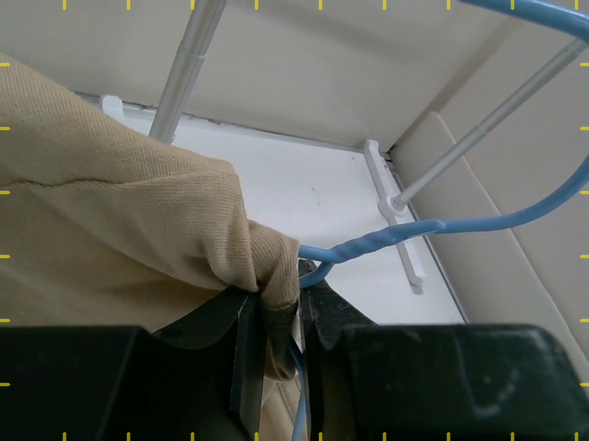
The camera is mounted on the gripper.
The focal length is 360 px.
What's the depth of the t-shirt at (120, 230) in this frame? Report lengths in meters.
0.116 m
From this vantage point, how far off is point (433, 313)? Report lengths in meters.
0.689 m
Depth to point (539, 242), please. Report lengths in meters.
0.661 m
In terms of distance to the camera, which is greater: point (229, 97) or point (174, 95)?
point (229, 97)
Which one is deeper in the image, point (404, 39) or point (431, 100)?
point (431, 100)
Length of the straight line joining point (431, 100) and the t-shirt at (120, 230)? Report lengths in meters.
0.845 m
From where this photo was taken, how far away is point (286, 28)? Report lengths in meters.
0.561 m
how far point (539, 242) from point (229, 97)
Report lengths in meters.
0.627 m
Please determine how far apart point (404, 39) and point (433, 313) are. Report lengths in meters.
0.516 m
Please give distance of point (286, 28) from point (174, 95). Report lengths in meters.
0.307 m
